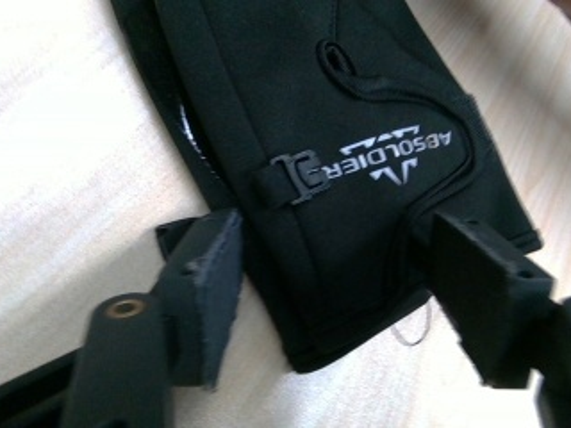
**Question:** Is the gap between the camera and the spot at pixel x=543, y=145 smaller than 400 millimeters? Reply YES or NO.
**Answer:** YES

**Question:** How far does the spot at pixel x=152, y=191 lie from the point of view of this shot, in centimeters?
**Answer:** 11 centimeters

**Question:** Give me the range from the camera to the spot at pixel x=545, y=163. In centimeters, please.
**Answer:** 19 centimeters

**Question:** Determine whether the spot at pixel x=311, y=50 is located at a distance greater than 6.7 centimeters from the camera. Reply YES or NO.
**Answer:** YES

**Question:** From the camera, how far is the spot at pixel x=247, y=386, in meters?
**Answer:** 0.10 meters

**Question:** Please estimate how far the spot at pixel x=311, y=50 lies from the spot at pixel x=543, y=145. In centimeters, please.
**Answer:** 15 centimeters

